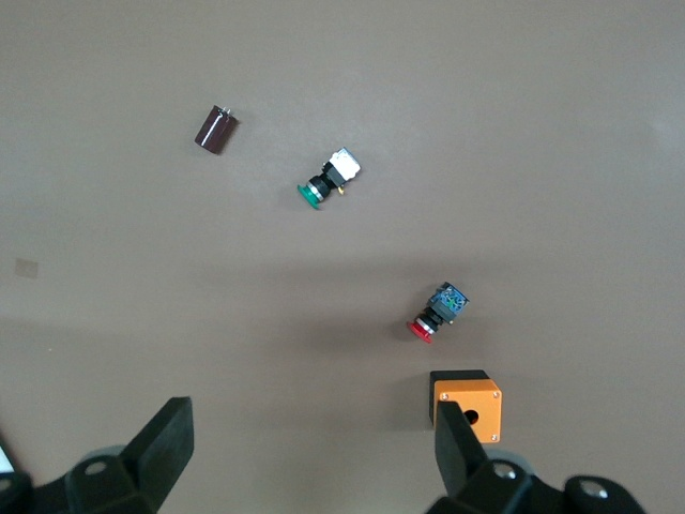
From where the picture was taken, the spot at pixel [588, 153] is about 52.5cm away.
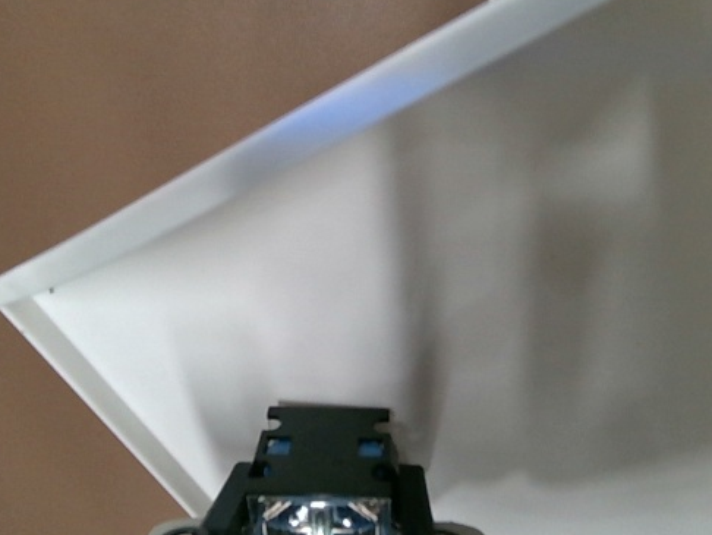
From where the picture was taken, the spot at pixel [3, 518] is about 52.4cm away.
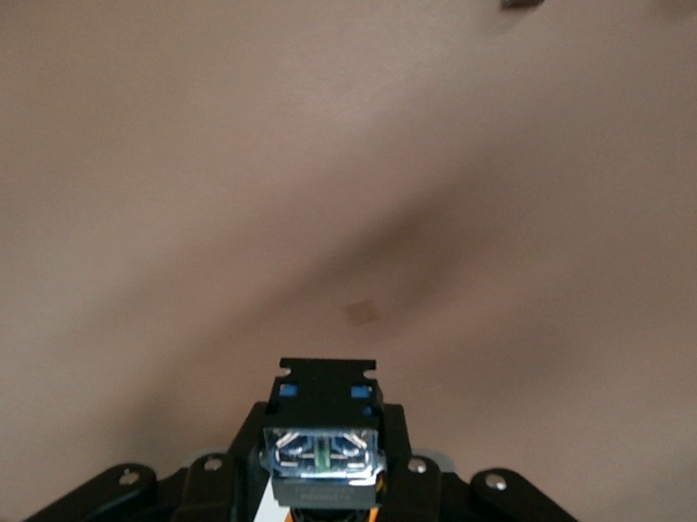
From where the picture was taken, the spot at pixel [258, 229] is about 42.7cm away.
